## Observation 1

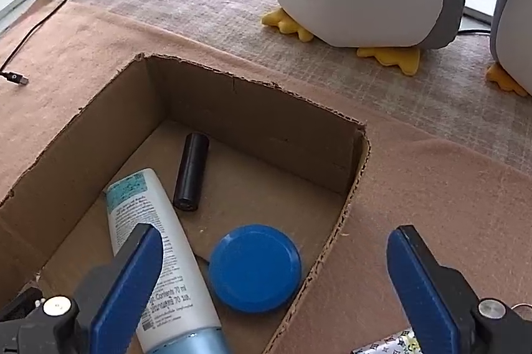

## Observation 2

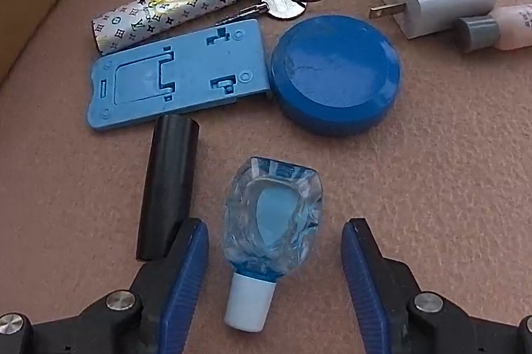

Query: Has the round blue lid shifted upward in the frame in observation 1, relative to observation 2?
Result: no
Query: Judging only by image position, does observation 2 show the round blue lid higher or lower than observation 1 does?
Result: higher
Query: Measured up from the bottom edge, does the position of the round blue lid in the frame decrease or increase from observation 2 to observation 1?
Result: decrease
